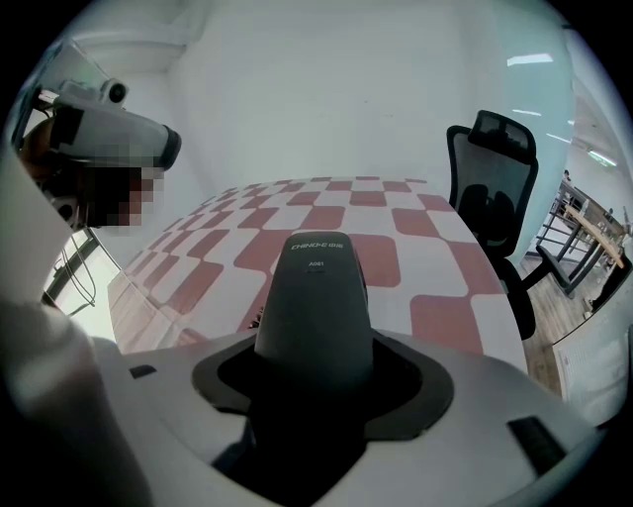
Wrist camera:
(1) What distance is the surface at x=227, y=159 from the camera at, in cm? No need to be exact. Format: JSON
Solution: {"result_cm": 98}
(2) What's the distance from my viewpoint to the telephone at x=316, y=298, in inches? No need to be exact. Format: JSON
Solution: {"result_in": 3}
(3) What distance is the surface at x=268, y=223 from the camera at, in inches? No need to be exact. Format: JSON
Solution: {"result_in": 10}
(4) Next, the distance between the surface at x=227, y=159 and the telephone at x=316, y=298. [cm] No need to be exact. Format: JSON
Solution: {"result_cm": 140}
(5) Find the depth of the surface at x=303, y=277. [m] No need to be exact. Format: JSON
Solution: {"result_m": 0.09}
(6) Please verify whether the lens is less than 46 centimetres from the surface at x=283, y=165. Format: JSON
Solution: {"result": false}
